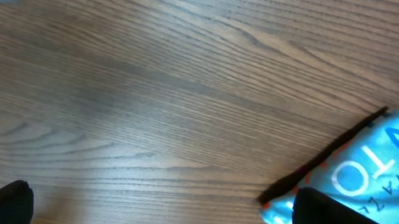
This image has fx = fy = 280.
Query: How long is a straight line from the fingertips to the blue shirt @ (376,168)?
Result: 32.7 centimeters
